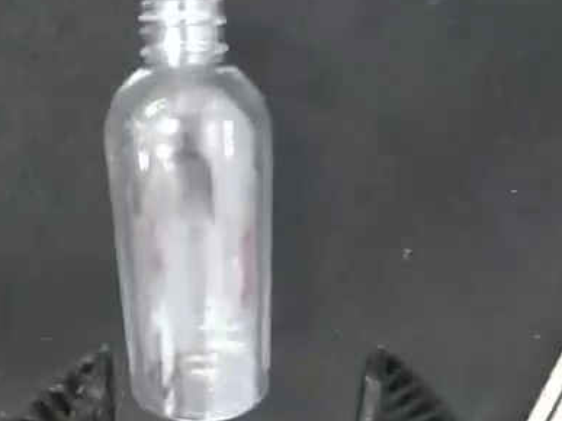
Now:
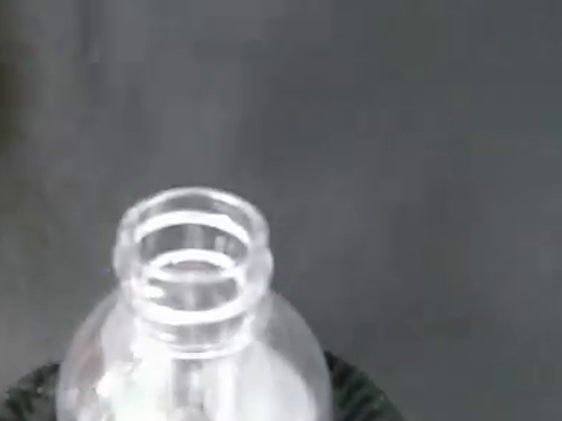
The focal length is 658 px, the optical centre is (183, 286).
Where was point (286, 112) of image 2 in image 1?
out of view
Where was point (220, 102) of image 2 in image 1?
out of view
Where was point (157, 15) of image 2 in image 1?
out of view
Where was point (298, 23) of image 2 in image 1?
out of view
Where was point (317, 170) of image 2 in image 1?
out of view
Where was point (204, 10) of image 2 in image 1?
out of view
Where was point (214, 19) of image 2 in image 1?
out of view
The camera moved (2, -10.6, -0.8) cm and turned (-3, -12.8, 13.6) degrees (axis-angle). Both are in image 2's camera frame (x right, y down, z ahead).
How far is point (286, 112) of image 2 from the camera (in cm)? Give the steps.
Same point in image 1: out of view, so can't triangulate
Estimated depth ≈ 14.3 cm
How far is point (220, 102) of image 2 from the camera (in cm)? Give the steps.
Same point in image 1: out of view, so can't triangulate
Estimated depth ≈ 14.3 cm
